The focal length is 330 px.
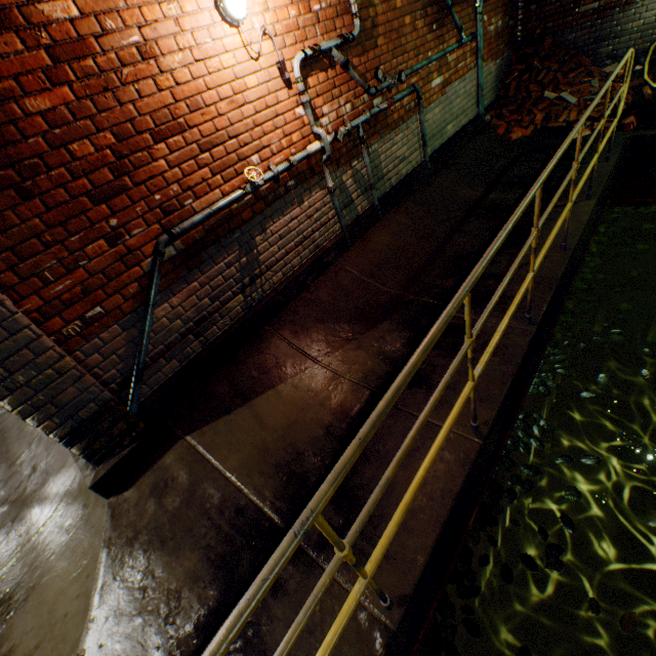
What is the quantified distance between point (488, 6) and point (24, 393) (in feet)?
27.8

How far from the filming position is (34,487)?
316 centimetres

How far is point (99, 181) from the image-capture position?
2252mm

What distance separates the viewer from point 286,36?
120 inches

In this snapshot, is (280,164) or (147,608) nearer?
(147,608)

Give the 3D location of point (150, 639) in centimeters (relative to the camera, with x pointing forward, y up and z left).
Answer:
(197, -186, 107)

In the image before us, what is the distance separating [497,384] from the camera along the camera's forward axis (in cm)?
266

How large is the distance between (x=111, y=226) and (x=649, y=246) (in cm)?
837

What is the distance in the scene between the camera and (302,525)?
102 centimetres

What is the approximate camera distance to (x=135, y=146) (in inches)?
92.9

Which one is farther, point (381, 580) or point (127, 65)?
point (127, 65)

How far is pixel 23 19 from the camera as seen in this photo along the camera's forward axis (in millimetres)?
1838

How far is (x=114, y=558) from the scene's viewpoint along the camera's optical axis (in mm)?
2291

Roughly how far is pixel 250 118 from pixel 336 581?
364cm

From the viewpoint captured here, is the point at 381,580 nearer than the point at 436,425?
Yes

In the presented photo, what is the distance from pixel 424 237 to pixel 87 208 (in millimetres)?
3666

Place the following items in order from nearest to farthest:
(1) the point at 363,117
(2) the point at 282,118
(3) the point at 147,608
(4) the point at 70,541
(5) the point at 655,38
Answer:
(3) the point at 147,608 → (4) the point at 70,541 → (2) the point at 282,118 → (1) the point at 363,117 → (5) the point at 655,38

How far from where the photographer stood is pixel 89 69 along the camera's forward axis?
2.09 meters

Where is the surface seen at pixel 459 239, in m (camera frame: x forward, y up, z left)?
(4.23, 1.14, -1.70)

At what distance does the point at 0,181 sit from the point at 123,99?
0.94 metres

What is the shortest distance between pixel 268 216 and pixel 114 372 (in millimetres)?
1972

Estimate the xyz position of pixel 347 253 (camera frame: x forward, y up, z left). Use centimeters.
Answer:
(415, 94, -25)

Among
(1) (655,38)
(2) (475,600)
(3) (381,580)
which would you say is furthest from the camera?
(1) (655,38)
